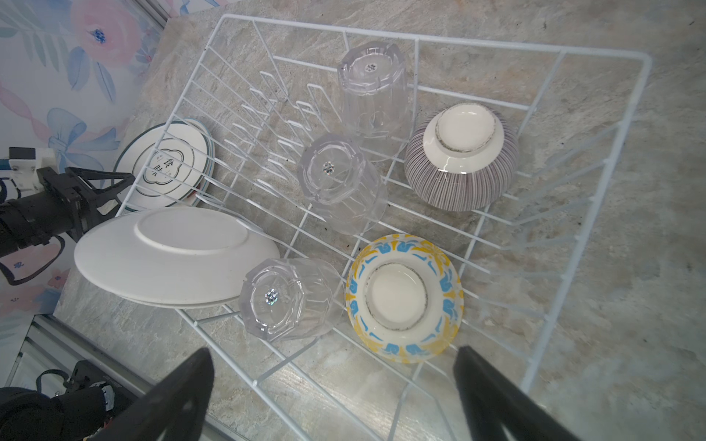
I can touch the purple-striped bowl at (462,172) with my fingertips by moving 12.2 centimetres to the right, 2.2 centimetres up and 16.1 centimetres forward.
The lateral offset of the yellow-blue floral bowl at (405,298) from the gripper fingertips is 6.2 centimetres to the right.
Ignoring sideways offset, the face-down white plate at (172,252) is ahead of the fingertips along the approach axis by 13.9 centimetres.
Compared with the fingertips, the face-down white plate at (172,252) sits off to the side by 15.1 centimetres to the left.
